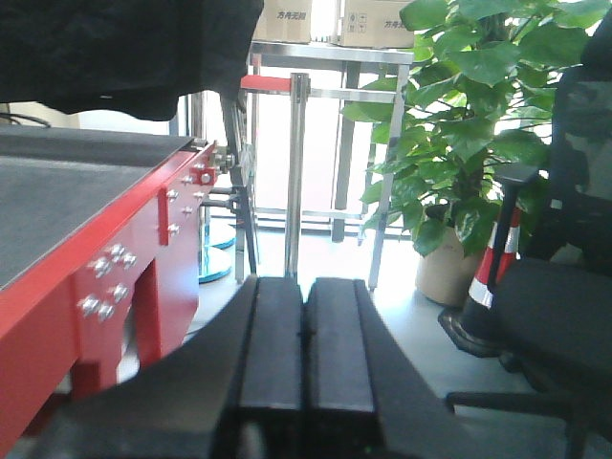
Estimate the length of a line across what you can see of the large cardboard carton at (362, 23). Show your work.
Actual span ≈ 20.4 cm
Edge pixels: (341, 23), (402, 23)
Span in pixels = 402 − 341 = 61 px
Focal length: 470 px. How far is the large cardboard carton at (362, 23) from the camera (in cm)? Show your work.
Depth = focal length × actual span ÷ span in pixels = 470 × 20.4 ÷ 61 = 157.2 cm
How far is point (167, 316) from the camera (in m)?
0.748
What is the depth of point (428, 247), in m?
1.633
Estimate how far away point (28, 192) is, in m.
0.576
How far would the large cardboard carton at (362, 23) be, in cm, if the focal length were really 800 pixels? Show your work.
Depth = focal length × actual span ÷ span in pixels = 800 × 20.4 ÷ 61 = 267.5 cm
